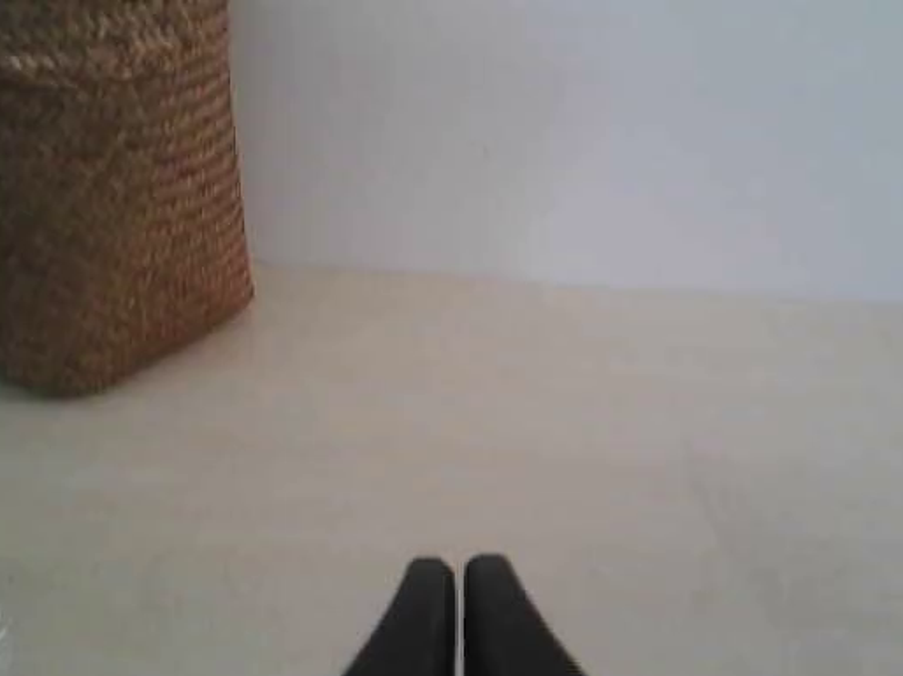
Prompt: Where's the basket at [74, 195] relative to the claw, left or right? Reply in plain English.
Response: Left, that's it.

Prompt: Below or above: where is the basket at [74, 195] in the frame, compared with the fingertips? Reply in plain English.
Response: In the frame, the basket at [74, 195] is above the fingertips.

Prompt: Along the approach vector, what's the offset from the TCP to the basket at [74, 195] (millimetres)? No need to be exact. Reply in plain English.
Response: 354 mm from the fingertips.

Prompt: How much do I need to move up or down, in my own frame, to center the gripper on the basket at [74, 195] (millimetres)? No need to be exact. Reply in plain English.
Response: Nudge it 7 mm up.

